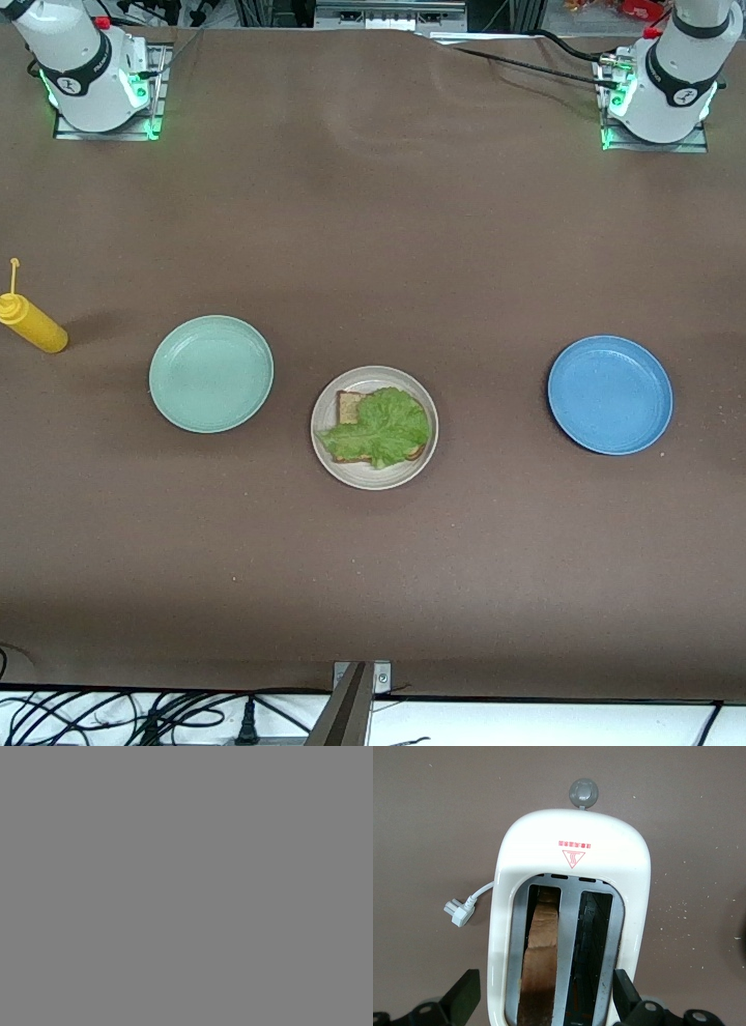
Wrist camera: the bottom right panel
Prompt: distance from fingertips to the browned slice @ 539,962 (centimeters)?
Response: 4.0 centimeters

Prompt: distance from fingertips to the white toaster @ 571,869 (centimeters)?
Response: 8.0 centimeters

